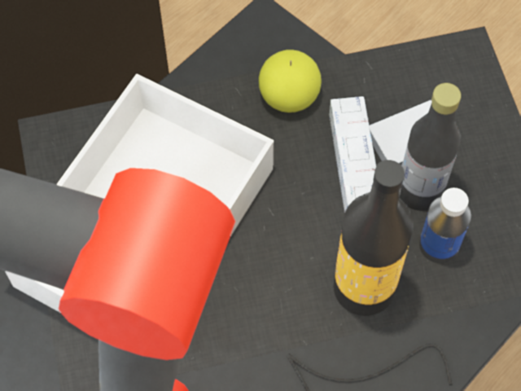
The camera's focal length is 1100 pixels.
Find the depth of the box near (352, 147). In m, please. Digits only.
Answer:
1.40
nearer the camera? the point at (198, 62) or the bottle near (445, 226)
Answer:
bottle near (445, 226)
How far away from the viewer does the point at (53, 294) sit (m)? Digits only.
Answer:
1.28
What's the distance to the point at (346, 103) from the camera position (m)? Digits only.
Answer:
1.42
